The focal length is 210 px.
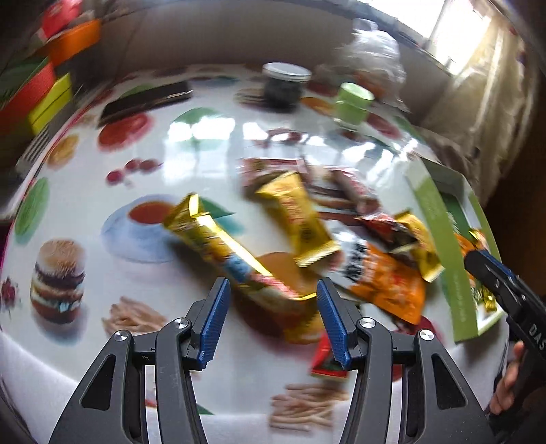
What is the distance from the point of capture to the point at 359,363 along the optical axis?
0.062 m

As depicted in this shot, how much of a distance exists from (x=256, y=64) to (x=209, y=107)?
0.290m

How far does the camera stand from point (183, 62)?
378mm

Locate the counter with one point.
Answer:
[85,212]

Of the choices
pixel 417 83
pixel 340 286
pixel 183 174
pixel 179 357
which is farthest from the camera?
pixel 417 83

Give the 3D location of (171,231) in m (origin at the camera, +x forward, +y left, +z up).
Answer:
(0.149, 0.077, -0.001)

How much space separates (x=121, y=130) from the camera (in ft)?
0.707

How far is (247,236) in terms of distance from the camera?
16.9 centimetres

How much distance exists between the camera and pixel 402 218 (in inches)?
7.64

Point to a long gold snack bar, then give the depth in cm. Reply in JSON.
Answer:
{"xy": [222, 246], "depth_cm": 13.5}

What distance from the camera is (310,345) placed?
0.438ft

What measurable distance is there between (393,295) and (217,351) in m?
0.149

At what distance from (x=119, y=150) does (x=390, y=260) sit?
0.326 m

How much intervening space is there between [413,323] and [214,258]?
179mm

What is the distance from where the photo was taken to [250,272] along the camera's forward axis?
0.429 ft

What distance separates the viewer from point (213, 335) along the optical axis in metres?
0.081

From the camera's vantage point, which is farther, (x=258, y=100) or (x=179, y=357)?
(x=258, y=100)

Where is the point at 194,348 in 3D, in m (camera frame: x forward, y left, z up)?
(0.067, 0.030, -0.045)

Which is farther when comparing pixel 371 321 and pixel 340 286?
pixel 340 286
